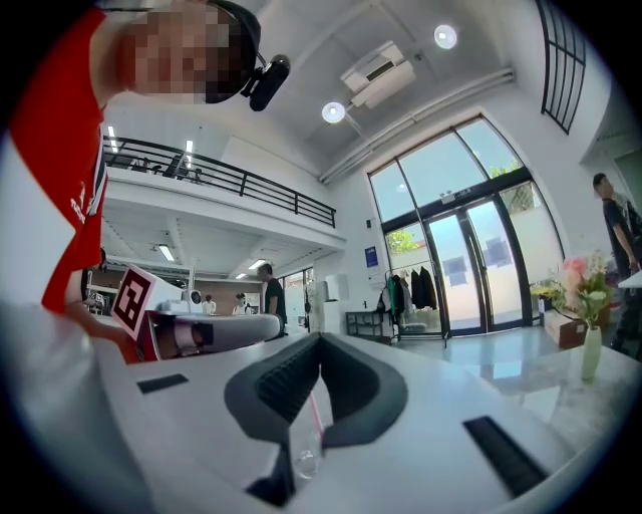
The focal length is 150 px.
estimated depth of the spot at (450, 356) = 1472 millimetres.
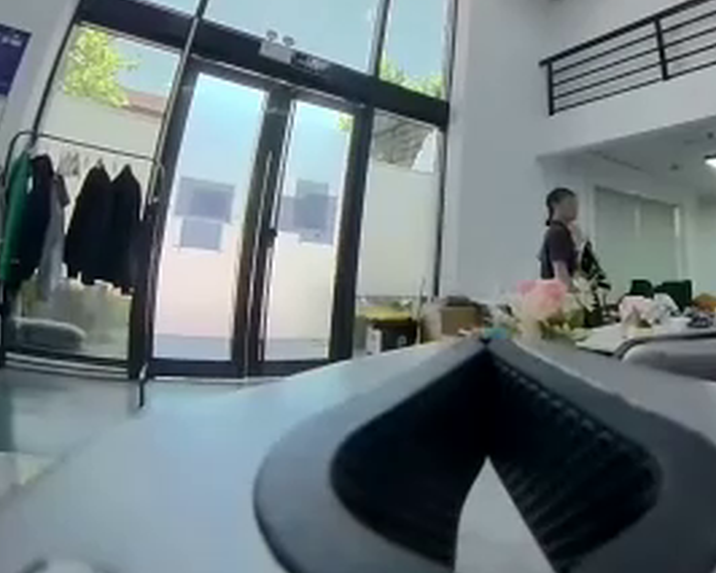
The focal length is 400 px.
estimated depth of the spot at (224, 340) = 3357 millimetres.
